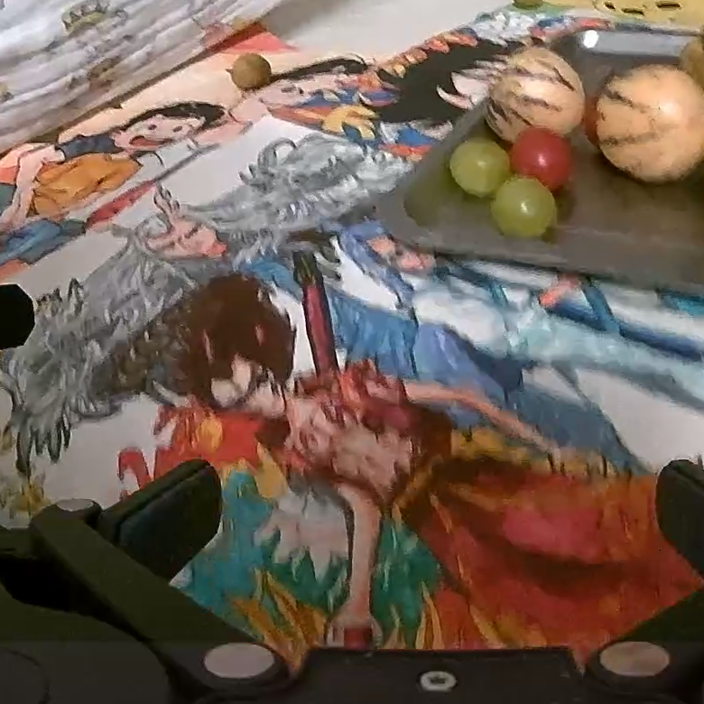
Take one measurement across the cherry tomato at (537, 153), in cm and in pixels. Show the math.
Actual span ≈ 2.9 cm
Edge pixels: (514, 141), (572, 171)
Span in the image = √((572 - 514)² + (171 - 141)²) = 65 px
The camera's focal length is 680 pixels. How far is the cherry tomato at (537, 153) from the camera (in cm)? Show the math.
Distance = focal length × actual span / span in the image = 680 × 2.9 / 65 = 30.3 cm
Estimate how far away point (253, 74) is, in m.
0.455
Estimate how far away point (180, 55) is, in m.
0.465
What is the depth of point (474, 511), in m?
0.178
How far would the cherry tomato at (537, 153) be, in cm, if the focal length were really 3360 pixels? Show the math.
Distance = focal length × actual span / span in the image = 3360 × 2.9 / 65 = 149.9 cm
